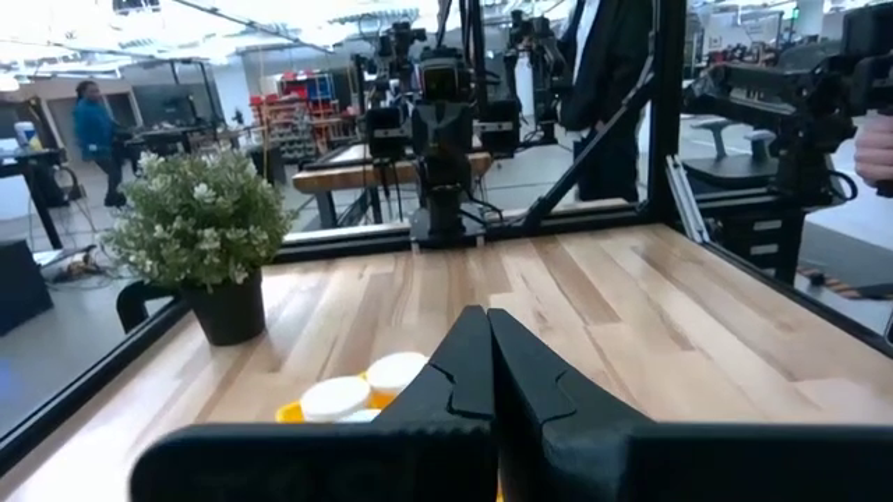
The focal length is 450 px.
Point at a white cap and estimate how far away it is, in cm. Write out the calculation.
Pixel: (336, 398)
Edges: (302, 406), (370, 392)
Span in pixels = sqrt((370 - 302)^2 + (406 - 392)^2) = 69 px
Physical span ≈ 4.2 cm
Distance = focal length * physical span / span in pixels = 450 * 4.2 / 69 = 27.4 cm
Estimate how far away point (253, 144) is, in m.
4.264
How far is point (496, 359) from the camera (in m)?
0.082
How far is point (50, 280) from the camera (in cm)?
336.1
